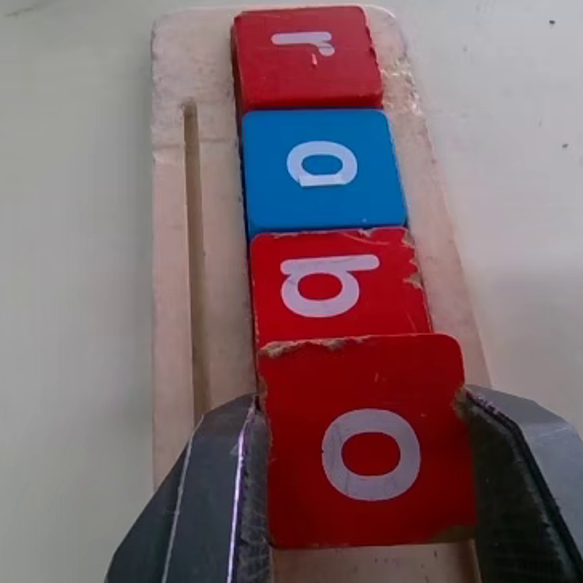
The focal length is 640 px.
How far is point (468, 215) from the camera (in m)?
0.141
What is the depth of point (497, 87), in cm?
15.8
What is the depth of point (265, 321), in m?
0.114
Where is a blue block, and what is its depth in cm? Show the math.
Location: (301, 183)
Endpoints: (244, 175), (394, 162)
Apparent size = √((394 - 244)² + (175 - 162)²) = 151 px
Physical size ≈ 3.1 cm
Distance from the camera = focal length · physical size / apparent size = 640 · 3.1 / 151 = 13.1 cm
